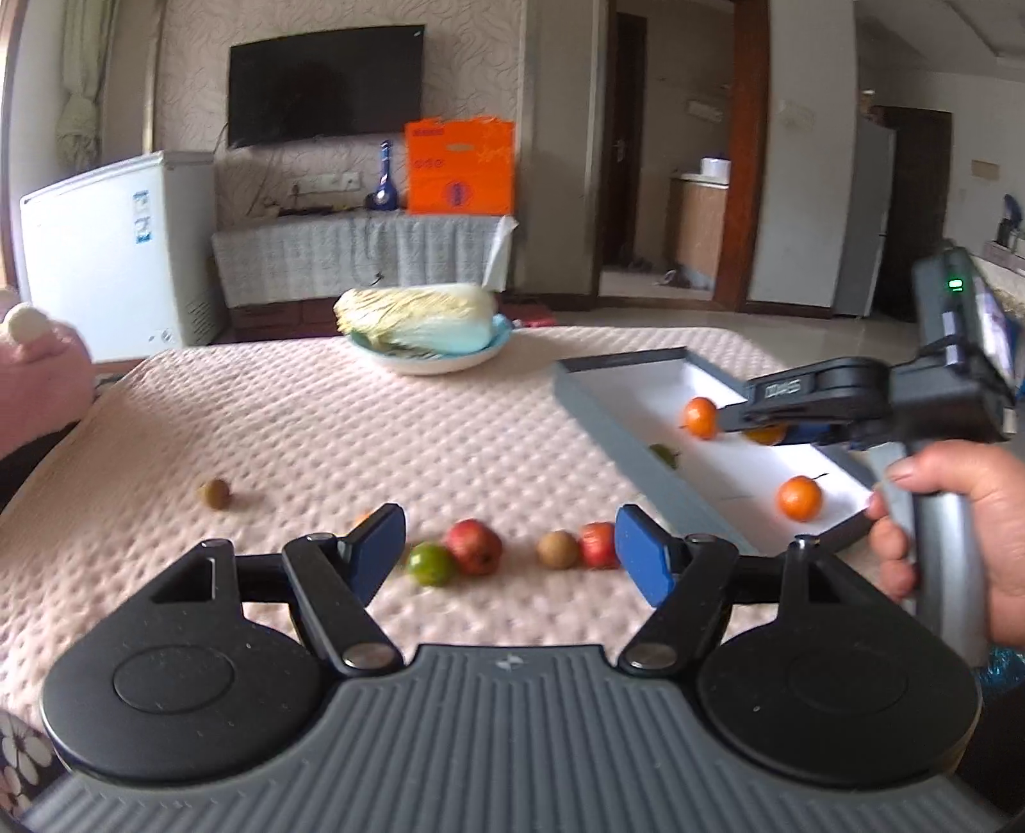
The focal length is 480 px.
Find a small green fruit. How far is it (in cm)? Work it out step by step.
Pixel: (432, 565)
Edge pixels: (406, 564), (455, 564)
Size in pixels = 455 - 406 = 49 px
True size ≈ 2.9 cm
Depth = focal length * true size / size in pixels = 480 * 2.9 / 49 = 28.4 cm
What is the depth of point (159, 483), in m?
0.33
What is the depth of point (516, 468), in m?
0.39
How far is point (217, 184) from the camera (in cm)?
182.4
